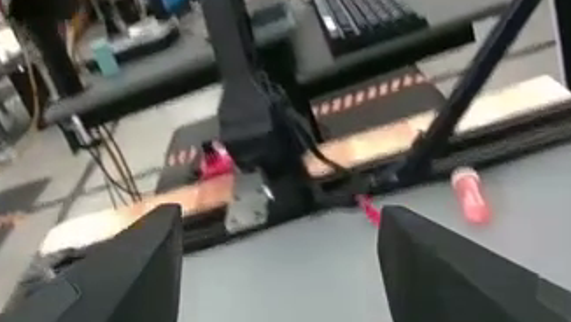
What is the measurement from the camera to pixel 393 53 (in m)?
0.897

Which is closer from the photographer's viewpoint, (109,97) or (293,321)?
(293,321)

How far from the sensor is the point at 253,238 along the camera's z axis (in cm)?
66.8

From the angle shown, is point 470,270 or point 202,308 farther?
point 202,308

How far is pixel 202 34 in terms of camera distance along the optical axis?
1.034 m

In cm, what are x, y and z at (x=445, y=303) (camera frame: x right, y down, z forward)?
(2.2, 2.0, 8.3)

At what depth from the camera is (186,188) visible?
0.840 m

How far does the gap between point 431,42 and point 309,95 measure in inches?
8.09

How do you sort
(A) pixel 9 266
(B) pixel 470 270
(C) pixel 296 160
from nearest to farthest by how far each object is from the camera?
(B) pixel 470 270, (C) pixel 296 160, (A) pixel 9 266

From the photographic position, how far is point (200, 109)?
3547 millimetres

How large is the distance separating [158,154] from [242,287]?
8.791 feet

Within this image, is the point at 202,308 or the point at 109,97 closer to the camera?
the point at 202,308

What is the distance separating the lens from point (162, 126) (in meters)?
3.536

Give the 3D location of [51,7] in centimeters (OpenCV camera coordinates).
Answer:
(-10.3, -6.8, 23.8)

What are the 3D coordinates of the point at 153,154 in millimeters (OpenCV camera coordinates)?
(-766, -36, 3215)

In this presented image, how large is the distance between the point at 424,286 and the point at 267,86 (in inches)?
20.96

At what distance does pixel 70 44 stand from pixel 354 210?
697 millimetres

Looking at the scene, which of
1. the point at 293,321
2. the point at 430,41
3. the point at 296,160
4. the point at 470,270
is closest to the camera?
the point at 470,270

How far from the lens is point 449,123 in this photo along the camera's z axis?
0.617 meters

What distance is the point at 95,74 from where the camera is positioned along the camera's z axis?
3.419 ft

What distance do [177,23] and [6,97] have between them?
3872 millimetres

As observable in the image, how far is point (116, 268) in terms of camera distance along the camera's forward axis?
0.076m

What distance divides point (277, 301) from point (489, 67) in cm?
31.8
